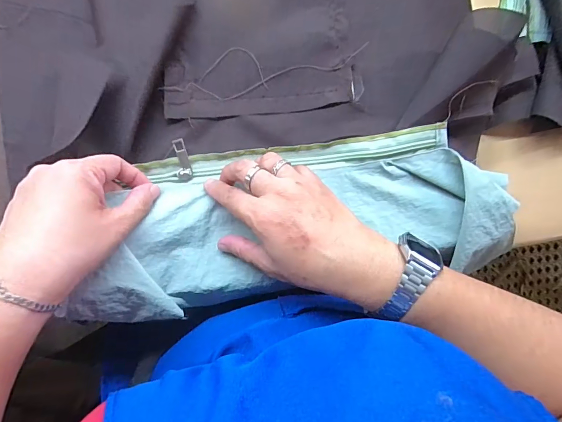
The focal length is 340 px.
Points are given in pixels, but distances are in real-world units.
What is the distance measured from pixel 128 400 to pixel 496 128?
402 millimetres

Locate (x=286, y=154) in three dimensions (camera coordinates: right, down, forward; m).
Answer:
(0.005, -0.052, 0.317)

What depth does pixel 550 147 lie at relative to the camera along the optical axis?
36.7cm

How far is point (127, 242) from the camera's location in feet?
0.893

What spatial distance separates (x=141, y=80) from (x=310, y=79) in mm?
150

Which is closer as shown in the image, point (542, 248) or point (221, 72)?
point (221, 72)

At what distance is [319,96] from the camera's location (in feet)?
1.070

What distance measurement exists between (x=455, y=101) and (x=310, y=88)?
0.430ft

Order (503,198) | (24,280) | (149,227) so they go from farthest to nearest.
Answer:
(503,198), (149,227), (24,280)

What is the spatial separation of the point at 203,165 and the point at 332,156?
0.120 meters

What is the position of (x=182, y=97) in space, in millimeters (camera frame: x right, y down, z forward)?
(-88, -102, 311)

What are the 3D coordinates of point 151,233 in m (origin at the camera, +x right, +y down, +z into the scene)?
(-0.107, 0.018, 0.283)

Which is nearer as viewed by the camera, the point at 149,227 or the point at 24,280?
the point at 24,280

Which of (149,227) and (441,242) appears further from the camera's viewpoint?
(441,242)

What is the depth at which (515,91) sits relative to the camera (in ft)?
1.113

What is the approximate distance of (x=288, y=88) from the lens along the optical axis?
32.5 centimetres

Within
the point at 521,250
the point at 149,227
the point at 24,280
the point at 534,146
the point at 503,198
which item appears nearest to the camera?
the point at 24,280

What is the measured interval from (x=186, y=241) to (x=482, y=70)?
0.301 metres

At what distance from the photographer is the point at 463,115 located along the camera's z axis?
0.316 m

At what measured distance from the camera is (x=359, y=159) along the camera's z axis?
318mm

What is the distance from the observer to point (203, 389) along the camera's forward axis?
19.5 cm

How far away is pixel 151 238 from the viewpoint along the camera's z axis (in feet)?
0.929

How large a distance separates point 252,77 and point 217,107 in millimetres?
43
